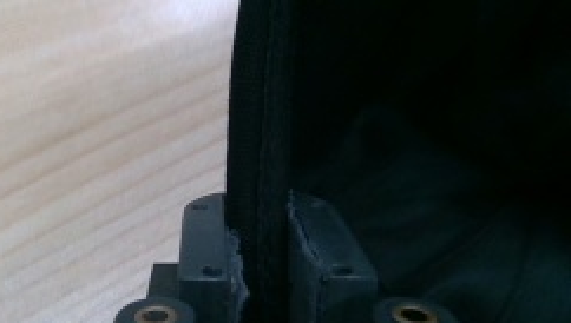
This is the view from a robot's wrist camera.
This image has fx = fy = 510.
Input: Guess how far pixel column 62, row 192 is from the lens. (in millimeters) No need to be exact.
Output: 165 mm
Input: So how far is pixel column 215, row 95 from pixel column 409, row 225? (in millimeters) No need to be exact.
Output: 86 mm
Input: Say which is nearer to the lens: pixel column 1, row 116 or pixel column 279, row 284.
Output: Pixel column 279, row 284
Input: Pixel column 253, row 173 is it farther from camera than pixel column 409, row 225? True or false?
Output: False
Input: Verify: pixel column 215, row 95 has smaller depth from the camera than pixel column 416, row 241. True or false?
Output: False
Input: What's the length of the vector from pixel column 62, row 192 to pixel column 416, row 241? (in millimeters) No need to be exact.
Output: 117 mm
